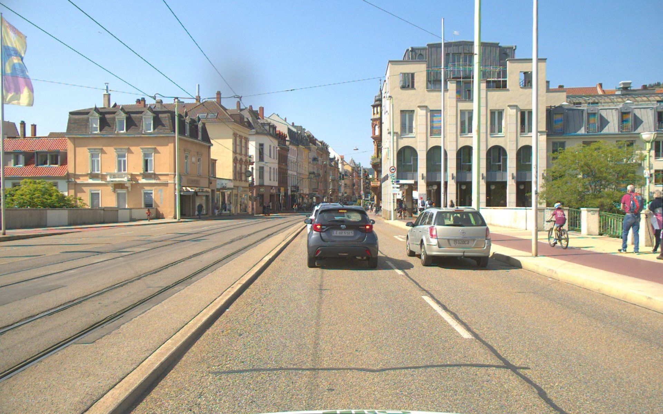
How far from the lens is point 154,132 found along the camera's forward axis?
5599cm

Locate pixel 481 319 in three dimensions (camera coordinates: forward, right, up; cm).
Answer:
(757, 197, -150)

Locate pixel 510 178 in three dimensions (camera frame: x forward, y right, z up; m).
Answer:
(53.44, 16.61, 2.33)

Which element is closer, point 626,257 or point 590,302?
point 590,302

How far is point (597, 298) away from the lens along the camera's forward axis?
934cm

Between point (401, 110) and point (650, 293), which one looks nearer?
point (650, 293)

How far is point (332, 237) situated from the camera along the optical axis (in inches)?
520

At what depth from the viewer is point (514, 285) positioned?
10915 millimetres

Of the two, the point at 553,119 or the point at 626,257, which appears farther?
the point at 553,119

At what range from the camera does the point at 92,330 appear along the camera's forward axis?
648 centimetres

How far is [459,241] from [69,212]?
3446 cm

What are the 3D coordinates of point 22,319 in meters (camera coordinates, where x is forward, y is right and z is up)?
(7.15, -4.03, -1.41)

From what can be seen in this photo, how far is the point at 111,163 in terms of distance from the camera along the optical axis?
186ft

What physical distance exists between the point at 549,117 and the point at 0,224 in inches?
1863

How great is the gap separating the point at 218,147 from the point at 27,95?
48804mm

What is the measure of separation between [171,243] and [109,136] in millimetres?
39705

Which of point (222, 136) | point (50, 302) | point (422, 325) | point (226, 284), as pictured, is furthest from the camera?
point (222, 136)

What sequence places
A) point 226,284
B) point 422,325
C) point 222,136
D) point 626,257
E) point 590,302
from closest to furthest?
point 422,325, point 590,302, point 226,284, point 626,257, point 222,136

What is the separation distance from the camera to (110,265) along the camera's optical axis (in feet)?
44.2

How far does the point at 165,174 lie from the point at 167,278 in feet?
155

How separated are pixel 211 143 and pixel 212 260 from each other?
63134 mm

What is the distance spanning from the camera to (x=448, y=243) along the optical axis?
1332 centimetres

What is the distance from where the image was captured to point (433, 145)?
53739 millimetres
